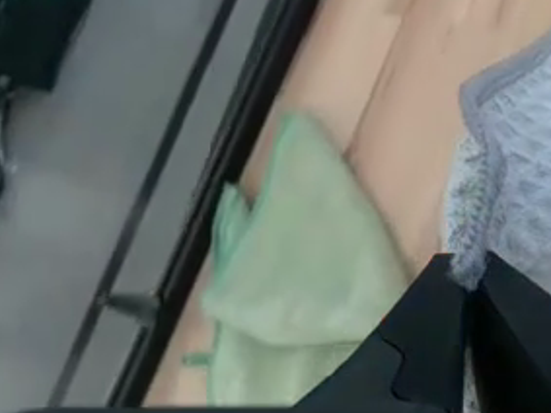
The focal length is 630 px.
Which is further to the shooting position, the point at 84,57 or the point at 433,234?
the point at 84,57

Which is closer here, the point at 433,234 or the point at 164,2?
the point at 433,234

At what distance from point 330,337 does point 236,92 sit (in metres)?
0.245

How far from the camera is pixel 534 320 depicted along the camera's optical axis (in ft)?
0.242

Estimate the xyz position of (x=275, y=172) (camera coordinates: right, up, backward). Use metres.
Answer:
(0.002, 0.025, -0.470)

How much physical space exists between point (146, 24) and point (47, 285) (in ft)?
3.205

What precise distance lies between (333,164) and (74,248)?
2.013 m

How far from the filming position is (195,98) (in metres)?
2.057

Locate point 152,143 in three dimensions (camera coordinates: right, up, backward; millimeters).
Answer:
(-386, 209, -2162)

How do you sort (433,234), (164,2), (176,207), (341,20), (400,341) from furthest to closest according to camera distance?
(164,2) > (176,207) > (341,20) > (433,234) > (400,341)

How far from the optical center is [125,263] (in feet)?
6.906

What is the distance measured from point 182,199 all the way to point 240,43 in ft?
1.661

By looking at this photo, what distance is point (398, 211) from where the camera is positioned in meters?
0.421

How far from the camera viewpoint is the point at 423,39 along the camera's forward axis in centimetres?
43.8

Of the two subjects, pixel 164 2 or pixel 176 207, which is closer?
pixel 176 207

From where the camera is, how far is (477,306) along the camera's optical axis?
86 mm

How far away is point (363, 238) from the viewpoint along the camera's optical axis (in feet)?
1.367

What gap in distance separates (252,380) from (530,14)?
0.305 metres

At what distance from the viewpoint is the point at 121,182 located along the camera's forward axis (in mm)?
2224

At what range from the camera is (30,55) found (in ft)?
8.727

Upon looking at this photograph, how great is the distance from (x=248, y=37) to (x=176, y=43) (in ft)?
1.170

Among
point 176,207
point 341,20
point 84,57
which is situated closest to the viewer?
point 341,20

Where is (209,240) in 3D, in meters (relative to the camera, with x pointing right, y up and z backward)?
(-0.051, -0.027, -0.538)
